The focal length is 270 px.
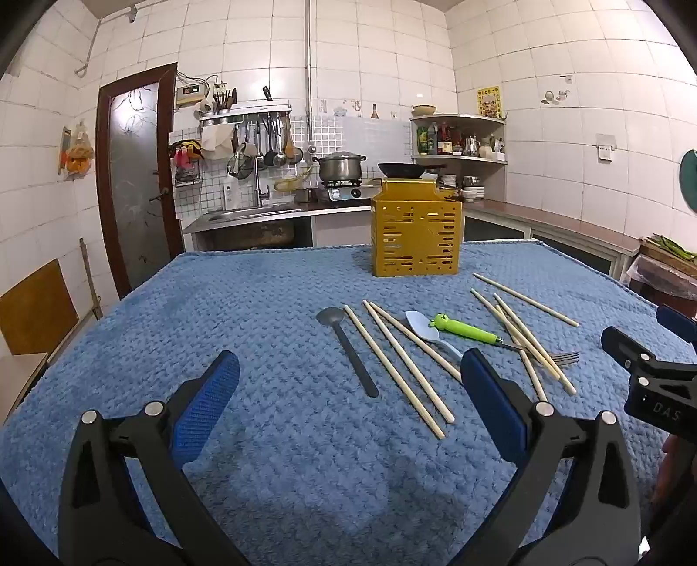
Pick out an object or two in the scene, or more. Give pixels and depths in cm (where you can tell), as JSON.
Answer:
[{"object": "wooden chair", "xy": [35, 305]}, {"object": "yellow slotted utensil holder", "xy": [416, 233], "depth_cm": 43.7}, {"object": "light blue spoon", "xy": [425, 329], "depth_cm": 29.5}, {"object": "grey spoon", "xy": [349, 348], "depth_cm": 27.7}, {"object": "blue textured cloth", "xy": [196, 305], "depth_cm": 37.4}, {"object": "green handle", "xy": [471, 332], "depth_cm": 27.8}]

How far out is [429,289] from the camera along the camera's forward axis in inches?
16.08

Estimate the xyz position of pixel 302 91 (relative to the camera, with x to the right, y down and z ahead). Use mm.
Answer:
(-312, -1269, 1496)

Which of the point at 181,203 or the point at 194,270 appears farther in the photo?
the point at 181,203

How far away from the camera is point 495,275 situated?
1.482 feet

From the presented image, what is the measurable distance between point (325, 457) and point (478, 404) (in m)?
0.12

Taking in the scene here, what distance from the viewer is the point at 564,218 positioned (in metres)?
1.17

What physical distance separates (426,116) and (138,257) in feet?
7.73

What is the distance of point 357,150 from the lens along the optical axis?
1789 millimetres

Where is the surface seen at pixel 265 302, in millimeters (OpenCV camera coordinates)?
(-121, 36, 383)

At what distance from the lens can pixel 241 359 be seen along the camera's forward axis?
259mm

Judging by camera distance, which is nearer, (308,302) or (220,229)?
(308,302)

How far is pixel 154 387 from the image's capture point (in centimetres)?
20.3

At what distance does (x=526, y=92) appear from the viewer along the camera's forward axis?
49.03 inches

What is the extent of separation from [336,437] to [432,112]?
2168mm

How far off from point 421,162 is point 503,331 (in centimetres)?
199.2

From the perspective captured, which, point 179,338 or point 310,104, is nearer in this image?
point 179,338

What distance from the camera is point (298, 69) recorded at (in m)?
1.43
